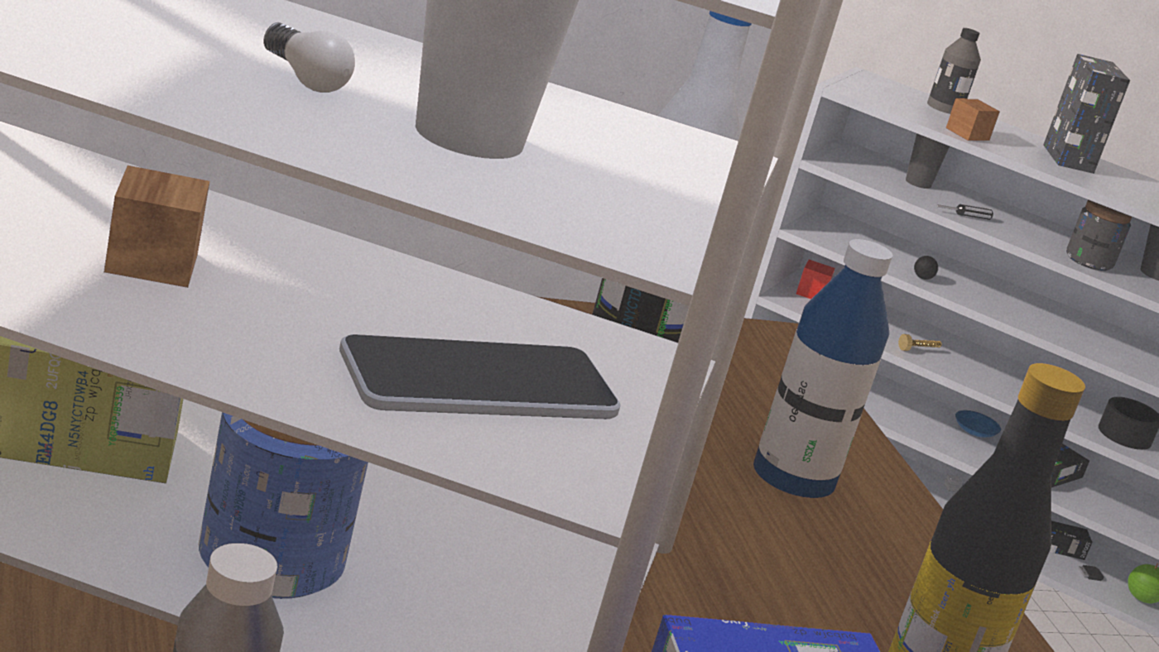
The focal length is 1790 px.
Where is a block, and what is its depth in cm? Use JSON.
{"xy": [156, 226], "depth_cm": 97.2}
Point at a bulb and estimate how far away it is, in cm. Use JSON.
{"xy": [313, 55], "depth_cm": 91.0}
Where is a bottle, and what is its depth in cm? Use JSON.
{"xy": [827, 377], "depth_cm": 120.0}
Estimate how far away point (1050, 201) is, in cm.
305.4
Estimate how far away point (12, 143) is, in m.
1.108
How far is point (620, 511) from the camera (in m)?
0.885
